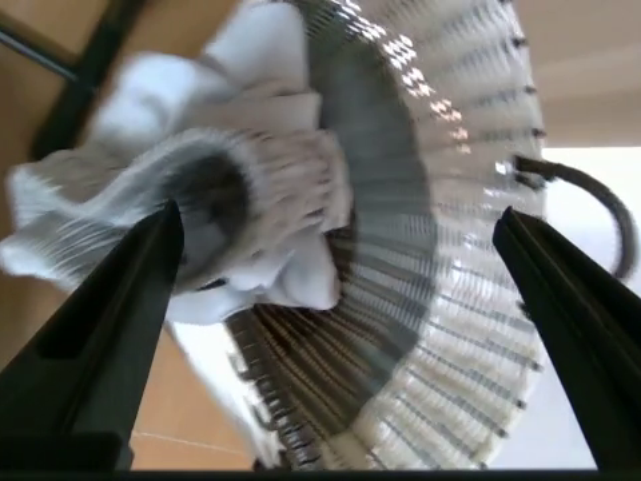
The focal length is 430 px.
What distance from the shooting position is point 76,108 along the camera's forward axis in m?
0.521

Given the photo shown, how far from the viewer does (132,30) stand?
53.1 centimetres

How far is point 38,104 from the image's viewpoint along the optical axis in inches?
19.64

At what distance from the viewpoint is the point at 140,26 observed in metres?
0.534

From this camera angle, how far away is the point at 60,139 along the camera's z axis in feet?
1.703

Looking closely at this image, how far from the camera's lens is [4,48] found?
46.6cm

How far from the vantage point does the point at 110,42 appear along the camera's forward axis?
522 millimetres

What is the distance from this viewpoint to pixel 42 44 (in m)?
0.486
